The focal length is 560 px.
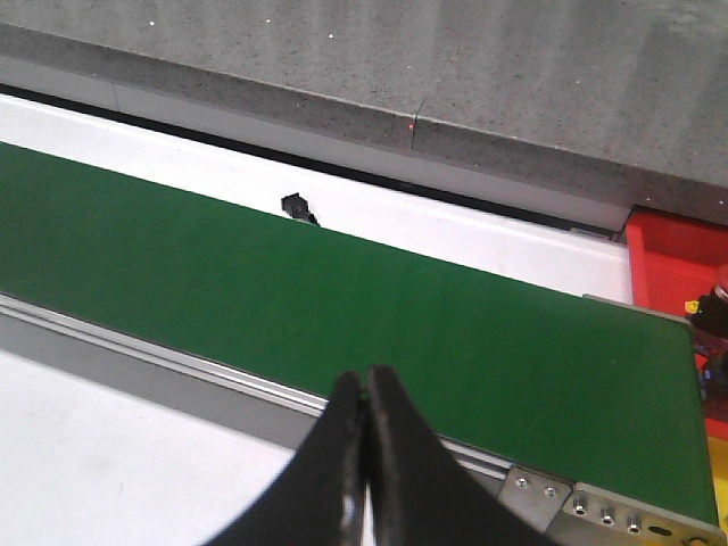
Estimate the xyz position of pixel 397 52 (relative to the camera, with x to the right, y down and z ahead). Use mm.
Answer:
(43, -243, 660)

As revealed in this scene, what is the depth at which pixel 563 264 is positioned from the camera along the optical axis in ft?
1.80

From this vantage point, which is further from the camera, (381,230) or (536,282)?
(381,230)

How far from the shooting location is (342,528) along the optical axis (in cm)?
6.3

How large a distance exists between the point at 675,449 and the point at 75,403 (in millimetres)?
385

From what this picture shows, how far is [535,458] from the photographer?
31.2 cm

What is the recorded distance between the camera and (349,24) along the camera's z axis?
28.22 inches

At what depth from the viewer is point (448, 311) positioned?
1.284ft

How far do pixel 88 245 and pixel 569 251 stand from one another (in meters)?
0.43

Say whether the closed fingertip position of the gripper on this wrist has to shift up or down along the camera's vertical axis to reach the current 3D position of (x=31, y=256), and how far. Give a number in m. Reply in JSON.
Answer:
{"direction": "up", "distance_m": 0.034}

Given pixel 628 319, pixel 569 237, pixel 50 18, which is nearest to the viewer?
pixel 628 319

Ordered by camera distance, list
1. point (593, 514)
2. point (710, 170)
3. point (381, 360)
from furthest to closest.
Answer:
1. point (710, 170)
2. point (381, 360)
3. point (593, 514)

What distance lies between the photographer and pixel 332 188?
2.009 ft

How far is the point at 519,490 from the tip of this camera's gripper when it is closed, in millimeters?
241

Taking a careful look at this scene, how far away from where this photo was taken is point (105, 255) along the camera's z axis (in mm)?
407

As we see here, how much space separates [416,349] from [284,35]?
46.4 cm

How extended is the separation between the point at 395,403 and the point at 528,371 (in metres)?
0.28

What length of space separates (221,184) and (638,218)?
1.395 feet

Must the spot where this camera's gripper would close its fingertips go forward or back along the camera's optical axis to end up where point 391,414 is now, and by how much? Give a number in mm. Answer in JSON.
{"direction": "back", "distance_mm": 25}

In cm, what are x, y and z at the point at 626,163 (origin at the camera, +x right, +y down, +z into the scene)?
(24.2, -8.8, 51.4)

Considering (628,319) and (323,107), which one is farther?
(323,107)

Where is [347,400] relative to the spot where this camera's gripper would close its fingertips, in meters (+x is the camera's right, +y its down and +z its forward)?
(-0.005, -0.008, -0.020)

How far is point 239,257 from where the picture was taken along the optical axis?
1.362 ft

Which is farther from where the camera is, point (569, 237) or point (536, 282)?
point (569, 237)

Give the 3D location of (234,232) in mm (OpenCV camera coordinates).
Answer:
(-98, -21, 435)

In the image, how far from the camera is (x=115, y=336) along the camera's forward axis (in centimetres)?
35.6

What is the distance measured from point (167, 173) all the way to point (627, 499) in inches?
20.34
